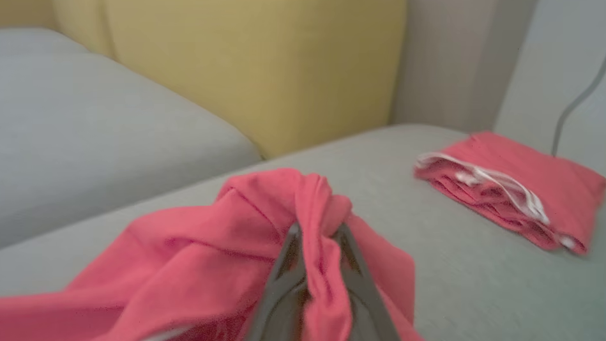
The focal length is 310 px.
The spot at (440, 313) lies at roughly 20.3 cm from the camera.
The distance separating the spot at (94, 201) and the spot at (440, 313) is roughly 44.5 cm.
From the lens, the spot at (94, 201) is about 43.0 cm away.
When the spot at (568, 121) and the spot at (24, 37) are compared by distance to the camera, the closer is the spot at (568, 121).
